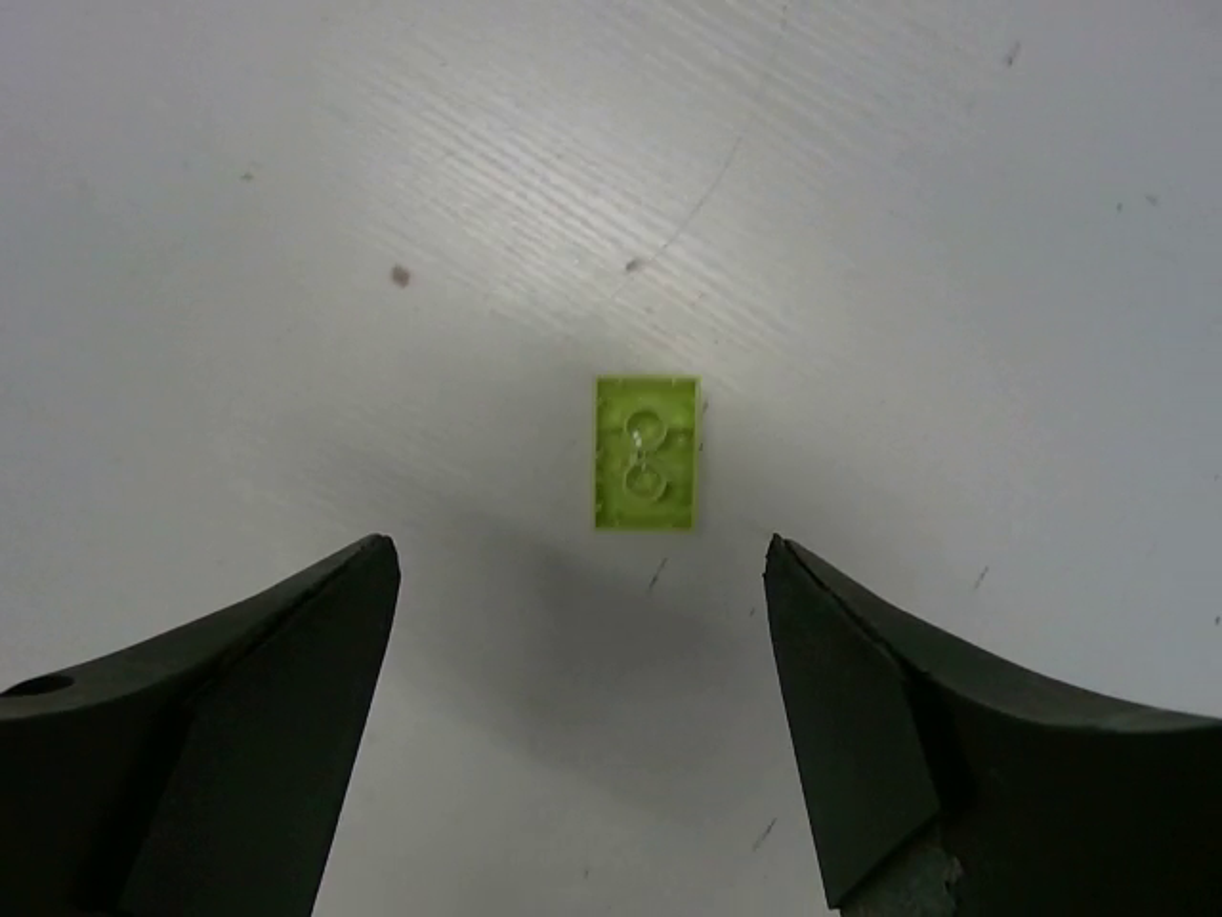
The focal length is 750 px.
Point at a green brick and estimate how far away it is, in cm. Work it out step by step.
Pixel: (646, 415)
Edges: (645, 528), (649, 377)
Span in the image = √((649 - 645)² + (528 - 377)²) = 151 px
Physical span ≈ 4.5 cm
Depth = focal length · physical span / span in the image = 750 · 4.5 / 151 = 22.4 cm
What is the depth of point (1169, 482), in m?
0.248
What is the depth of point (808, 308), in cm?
23.8
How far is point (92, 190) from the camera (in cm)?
23.2
